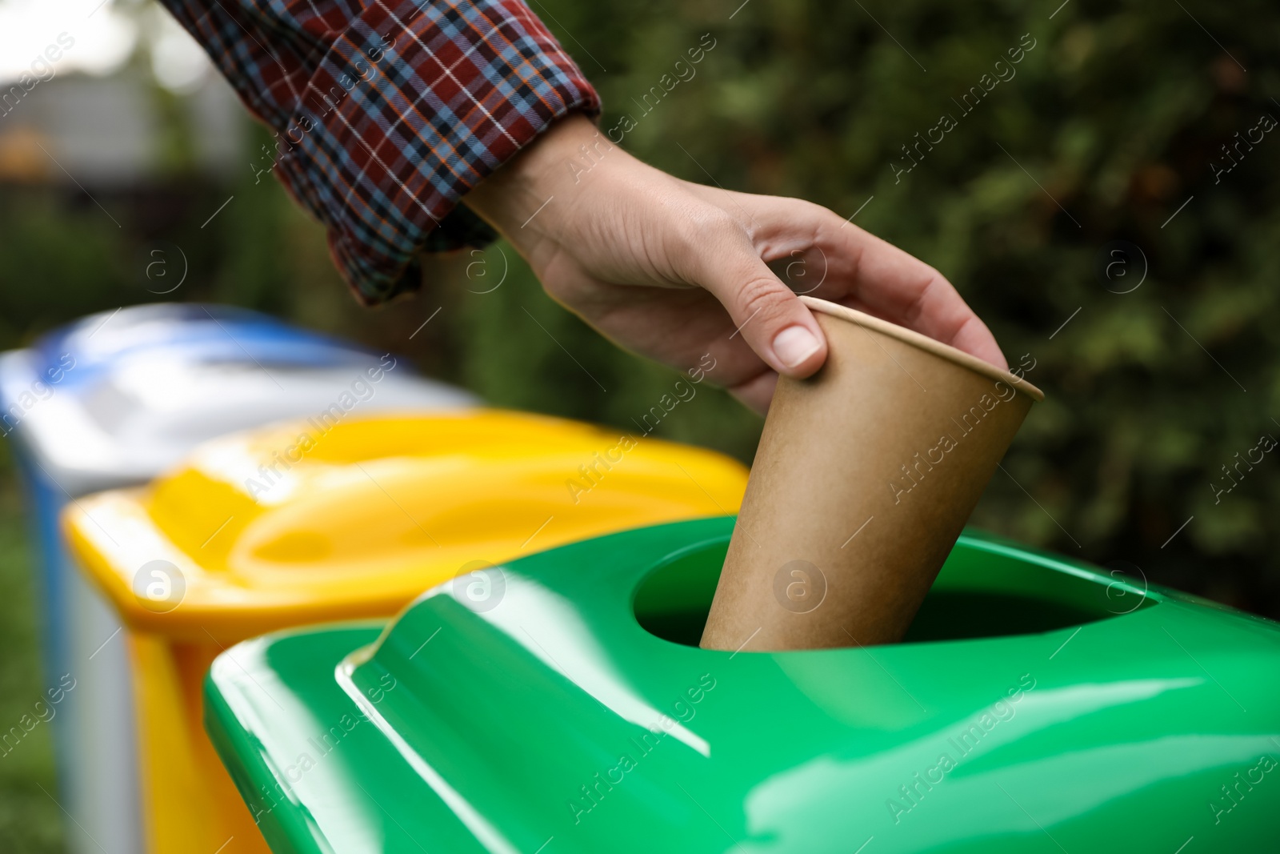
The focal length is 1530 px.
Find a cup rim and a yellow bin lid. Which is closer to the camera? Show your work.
Cup rim: at (923, 345), depth ≈ 47.6 cm
Yellow bin lid: at (370, 512), depth ≈ 74.1 cm
Compare the depths: 47.6 < 74.1
Closer: cup rim
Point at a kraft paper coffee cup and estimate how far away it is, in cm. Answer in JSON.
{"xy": [861, 487], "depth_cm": 48.9}
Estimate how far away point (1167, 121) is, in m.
1.028
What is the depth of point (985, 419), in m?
0.485
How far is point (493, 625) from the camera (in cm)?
53.2
